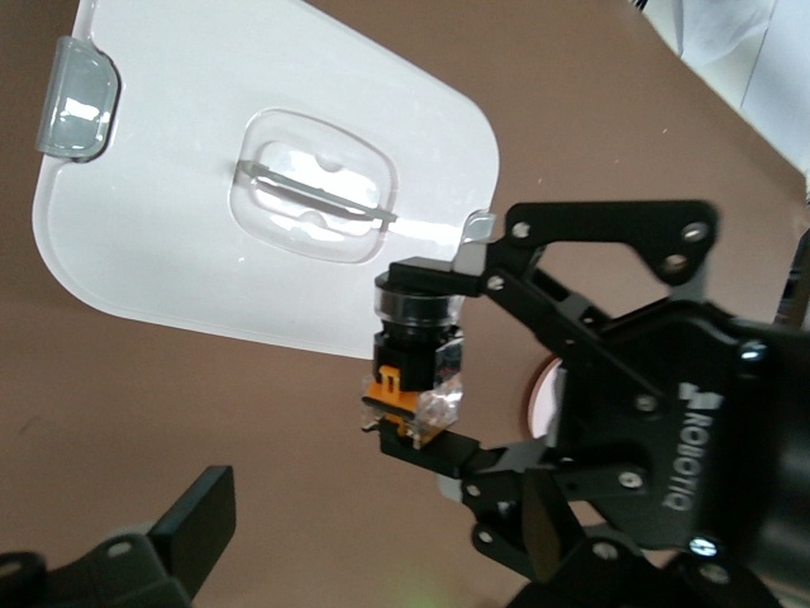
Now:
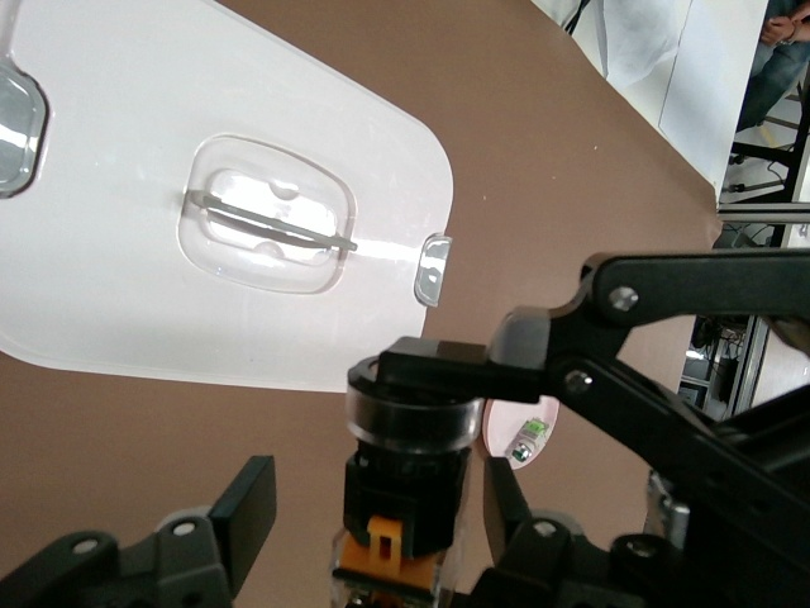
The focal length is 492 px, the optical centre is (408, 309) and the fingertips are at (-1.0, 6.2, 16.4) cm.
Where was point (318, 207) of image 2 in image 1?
[361, 179]
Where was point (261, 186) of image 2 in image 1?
[308, 158]
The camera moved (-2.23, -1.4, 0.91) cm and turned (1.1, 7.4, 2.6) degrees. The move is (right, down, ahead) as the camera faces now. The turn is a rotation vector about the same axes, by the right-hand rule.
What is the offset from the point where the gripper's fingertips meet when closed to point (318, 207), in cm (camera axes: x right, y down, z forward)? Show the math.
In image 1: (361, 179)
Lens distortion: small
Without the rotation = (361, 179) rotated by (-1.1, -7.4, -2.6) degrees = (290, 190)
Parallax in x = 290 − 318 = -28 px
Pixels from centre = 290 − 408 = -118 px
Depth = (focal length × move right − pixels from centre × move ahead) ÷ parallax = (492 × (-2.23) − (-118) × 0.91) ÷ (-28) = (-1097.16 − (-107.38)) ÷ (-28) = -989.78 ÷ (-28) = 35.3 cm
Right of the camera = (x − centre x) × depth ÷ focal length = (318 − 408) × 35.3 ÷ 492 = -6.5 cm
Down from the camera = (y − centre y) × depth ÷ focal length = (207 − 309) × 35.3 ÷ 492 = -7.3 cm
From the fingertips = (right, down, depth) − fingertips = (-6.5, -7.3, 35.3) − (-1.0, 6.2, 16.4) = (-5.5, -13.5, 18.9) cm
Between the fingers? no
